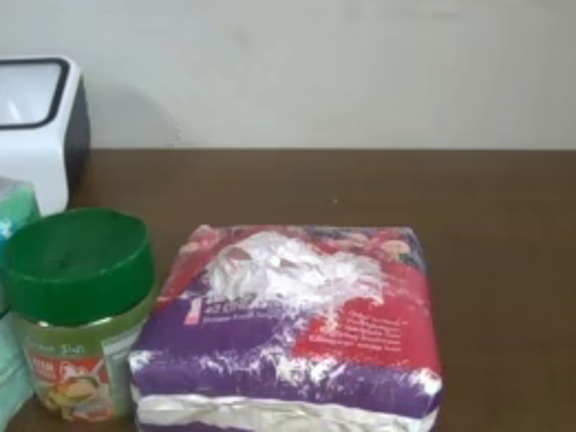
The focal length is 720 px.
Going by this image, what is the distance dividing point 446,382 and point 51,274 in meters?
0.199

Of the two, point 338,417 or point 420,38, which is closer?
point 338,417

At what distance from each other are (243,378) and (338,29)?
0.367 meters

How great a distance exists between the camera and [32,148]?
505 millimetres

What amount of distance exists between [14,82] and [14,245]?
27.1cm

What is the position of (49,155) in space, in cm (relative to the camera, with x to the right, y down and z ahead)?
(-16.7, -4.2, 50.6)

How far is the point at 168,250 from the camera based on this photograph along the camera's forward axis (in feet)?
1.595

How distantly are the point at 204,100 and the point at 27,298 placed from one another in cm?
34.6

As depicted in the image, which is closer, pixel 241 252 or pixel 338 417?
pixel 338 417

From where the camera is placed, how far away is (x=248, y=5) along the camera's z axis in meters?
0.581

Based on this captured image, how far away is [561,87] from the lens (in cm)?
59.5

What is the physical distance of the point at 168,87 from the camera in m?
0.619

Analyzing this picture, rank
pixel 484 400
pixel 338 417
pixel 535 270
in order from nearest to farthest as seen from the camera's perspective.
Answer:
pixel 338 417
pixel 484 400
pixel 535 270

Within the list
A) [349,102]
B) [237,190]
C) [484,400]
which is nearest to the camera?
[484,400]

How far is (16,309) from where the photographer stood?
0.314 m

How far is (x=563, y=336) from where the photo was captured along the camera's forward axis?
0.391m

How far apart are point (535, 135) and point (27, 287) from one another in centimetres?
46.1

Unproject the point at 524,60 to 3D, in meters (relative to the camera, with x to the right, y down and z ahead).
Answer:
(0.194, -0.128, 0.587)

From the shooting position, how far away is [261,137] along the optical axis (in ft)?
2.086

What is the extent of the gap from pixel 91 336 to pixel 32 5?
38.1cm

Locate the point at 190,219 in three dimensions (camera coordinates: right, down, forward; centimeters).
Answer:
(-7.0, 0.3, 52.4)

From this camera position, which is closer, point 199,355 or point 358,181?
point 199,355

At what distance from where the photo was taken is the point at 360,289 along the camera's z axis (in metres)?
0.324
